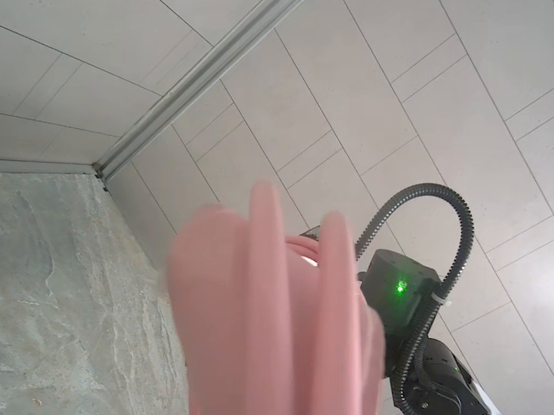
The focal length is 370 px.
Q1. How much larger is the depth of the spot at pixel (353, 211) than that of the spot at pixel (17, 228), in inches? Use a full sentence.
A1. The front-to-back separation from the spot at pixel (17, 228) back to the spot at pixel (353, 211) is 7.2 in.

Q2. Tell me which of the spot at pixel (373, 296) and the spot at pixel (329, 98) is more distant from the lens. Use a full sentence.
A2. Of the spot at pixel (373, 296) and the spot at pixel (329, 98), the more remote from the camera is the spot at pixel (329, 98).

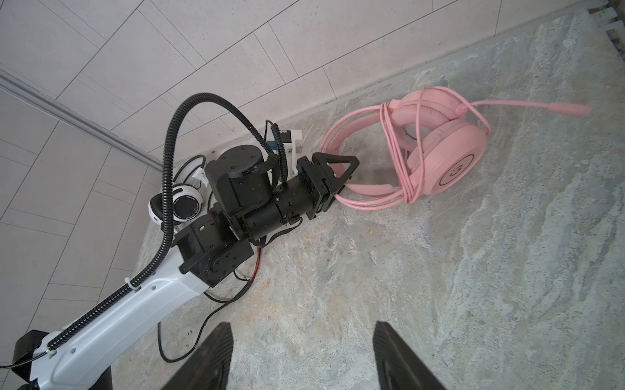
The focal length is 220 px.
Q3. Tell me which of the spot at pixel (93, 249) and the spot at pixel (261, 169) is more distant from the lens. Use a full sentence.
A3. Of the spot at pixel (93, 249) and the spot at pixel (261, 169), the more remote from the camera is the spot at pixel (93, 249).

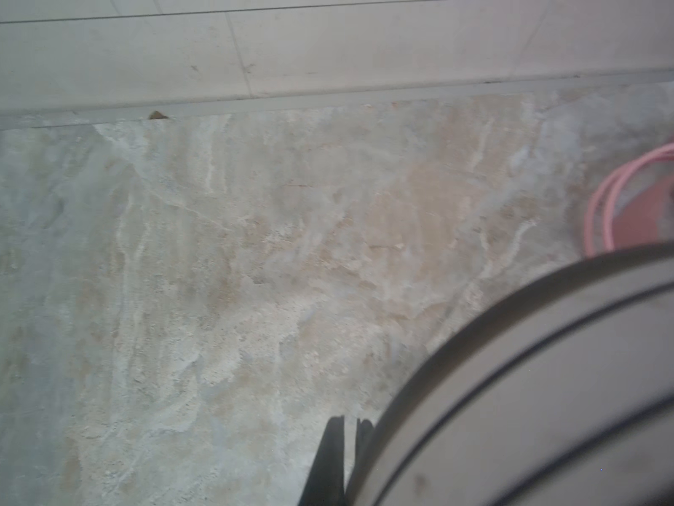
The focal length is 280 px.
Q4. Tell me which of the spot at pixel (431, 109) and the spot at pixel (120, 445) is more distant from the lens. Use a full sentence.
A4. Of the spot at pixel (431, 109) and the spot at pixel (120, 445), the more remote from the camera is the spot at pixel (431, 109).

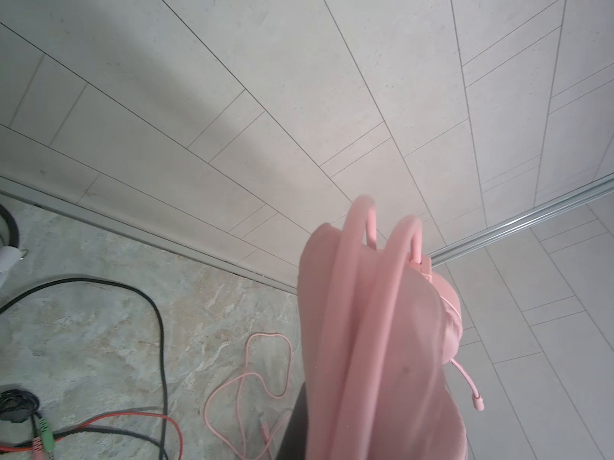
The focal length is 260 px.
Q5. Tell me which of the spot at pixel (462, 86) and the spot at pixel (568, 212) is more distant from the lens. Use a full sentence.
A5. Of the spot at pixel (462, 86) and the spot at pixel (568, 212), the more remote from the camera is the spot at pixel (568, 212).

